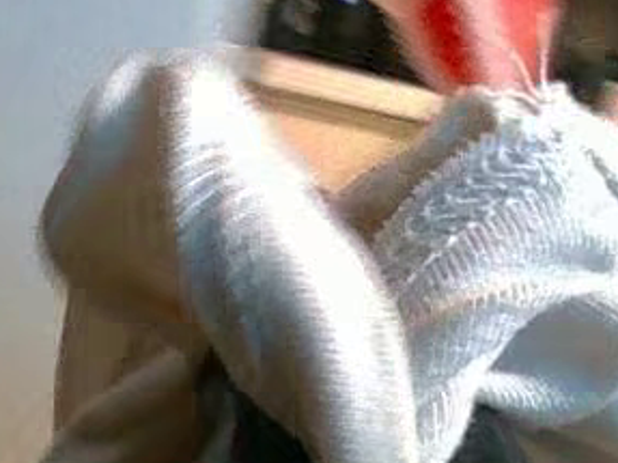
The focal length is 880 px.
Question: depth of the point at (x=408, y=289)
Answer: 7.2 cm

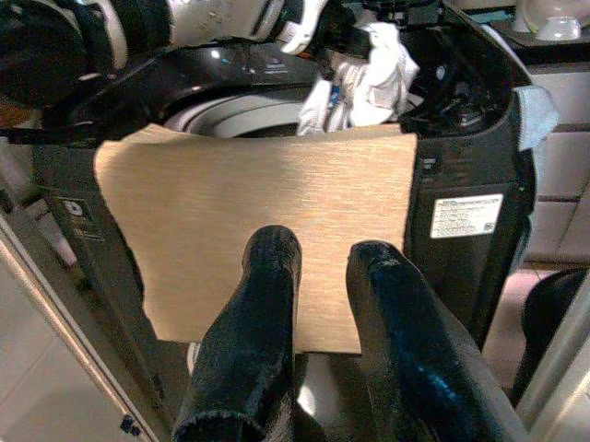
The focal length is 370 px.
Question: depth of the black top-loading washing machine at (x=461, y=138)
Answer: 32.8 cm

